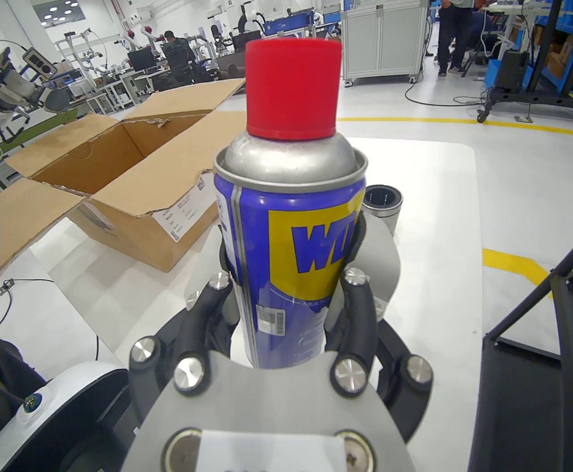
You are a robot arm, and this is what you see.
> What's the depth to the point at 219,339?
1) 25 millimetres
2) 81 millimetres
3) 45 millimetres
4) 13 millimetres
2) 81 millimetres
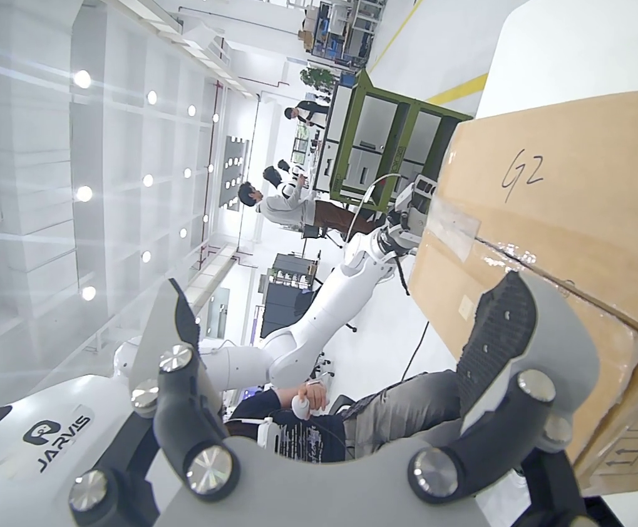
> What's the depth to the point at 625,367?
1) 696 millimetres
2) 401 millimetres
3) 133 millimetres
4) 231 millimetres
3) 133 millimetres
